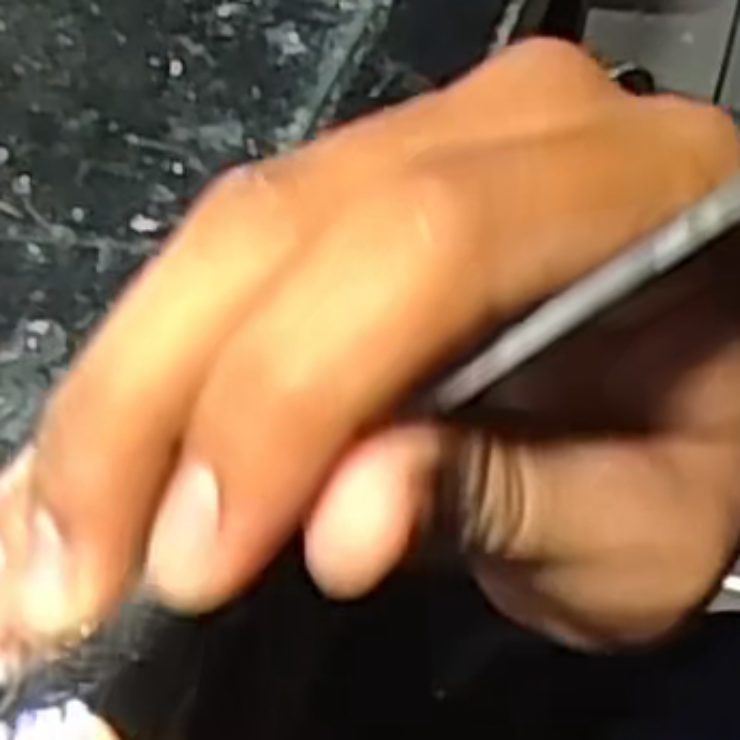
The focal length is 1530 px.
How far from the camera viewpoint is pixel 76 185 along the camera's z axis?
0.345 meters

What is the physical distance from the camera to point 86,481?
0.567ft

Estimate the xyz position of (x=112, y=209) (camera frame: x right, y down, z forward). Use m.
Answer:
(-0.058, -0.036, 0.341)

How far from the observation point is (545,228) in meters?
0.172

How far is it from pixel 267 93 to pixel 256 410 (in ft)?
0.709

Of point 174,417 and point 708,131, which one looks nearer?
point 174,417

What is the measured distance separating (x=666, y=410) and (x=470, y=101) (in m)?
0.050

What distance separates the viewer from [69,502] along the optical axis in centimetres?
17.3

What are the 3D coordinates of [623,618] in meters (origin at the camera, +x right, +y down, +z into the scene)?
(0.034, 0.033, 0.209)

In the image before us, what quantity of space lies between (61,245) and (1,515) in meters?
0.149

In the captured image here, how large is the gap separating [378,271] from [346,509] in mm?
27

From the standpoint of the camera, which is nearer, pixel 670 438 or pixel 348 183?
pixel 348 183

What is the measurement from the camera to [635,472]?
0.205 m

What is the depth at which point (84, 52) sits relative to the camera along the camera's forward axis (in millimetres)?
372

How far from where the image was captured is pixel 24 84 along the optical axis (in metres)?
0.366

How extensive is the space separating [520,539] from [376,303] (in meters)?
0.045

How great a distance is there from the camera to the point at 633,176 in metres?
0.180

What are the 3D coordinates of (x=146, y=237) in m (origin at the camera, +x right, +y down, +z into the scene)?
(-0.050, -0.030, 0.336)

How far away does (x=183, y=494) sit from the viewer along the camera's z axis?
170 mm

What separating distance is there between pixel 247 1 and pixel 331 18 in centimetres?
2.2
